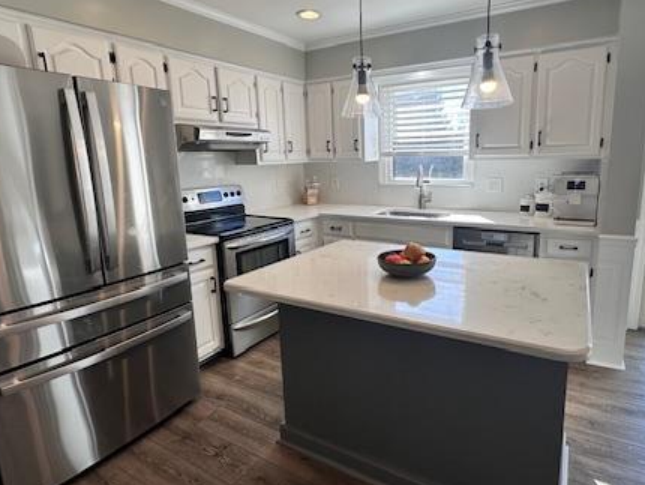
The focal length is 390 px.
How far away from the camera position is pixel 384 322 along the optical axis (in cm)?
135

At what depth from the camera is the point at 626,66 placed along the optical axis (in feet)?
7.16

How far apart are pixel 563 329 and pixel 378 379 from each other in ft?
2.69

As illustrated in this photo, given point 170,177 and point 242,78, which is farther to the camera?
point 242,78

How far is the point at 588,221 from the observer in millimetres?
2641

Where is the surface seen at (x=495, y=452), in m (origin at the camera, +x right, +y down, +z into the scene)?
(0.67, 0.80, 1.47)

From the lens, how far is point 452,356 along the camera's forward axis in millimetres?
1501

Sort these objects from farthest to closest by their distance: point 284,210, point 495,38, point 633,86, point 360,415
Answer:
point 284,210 → point 633,86 → point 360,415 → point 495,38

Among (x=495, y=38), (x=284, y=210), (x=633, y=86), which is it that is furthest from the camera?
(x=284, y=210)

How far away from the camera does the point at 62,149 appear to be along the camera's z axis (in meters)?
1.81

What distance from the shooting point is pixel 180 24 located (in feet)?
9.32

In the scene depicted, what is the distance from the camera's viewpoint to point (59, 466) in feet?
6.33

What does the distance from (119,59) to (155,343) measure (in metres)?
1.73

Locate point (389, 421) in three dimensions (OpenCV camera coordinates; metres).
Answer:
(0.30, 0.79, 1.74)

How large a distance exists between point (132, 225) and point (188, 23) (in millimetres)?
1697

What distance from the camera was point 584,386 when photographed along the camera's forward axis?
2.38m

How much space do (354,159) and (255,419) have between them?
2.44 meters

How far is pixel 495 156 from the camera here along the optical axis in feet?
9.87

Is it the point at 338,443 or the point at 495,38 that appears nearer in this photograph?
the point at 495,38

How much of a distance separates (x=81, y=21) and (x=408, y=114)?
258 centimetres

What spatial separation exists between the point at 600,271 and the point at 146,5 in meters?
3.48

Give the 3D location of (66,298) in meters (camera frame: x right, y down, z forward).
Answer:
(-1.12, 0.24, 1.88)

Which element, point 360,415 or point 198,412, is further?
point 198,412
